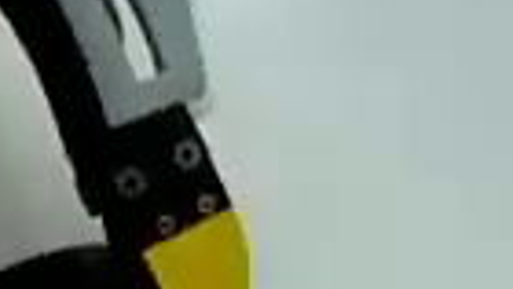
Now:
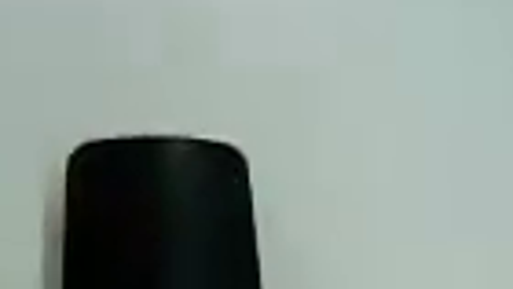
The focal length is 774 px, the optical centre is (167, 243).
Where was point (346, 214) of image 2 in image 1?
[416, 243]
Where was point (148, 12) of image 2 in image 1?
[218, 108]
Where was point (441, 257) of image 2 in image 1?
[498, 266]
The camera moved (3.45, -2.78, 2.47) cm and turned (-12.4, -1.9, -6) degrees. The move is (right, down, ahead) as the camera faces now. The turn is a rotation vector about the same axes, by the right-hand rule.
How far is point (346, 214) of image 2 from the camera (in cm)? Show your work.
In image 1: (416, 243)
Lens distortion: too large to triangulate
Depth by eye ~ 16.4 cm
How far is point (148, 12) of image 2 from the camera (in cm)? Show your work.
In image 1: (218, 108)
Lens distortion: too large to triangulate
Depth by eye ~ 19.2 cm
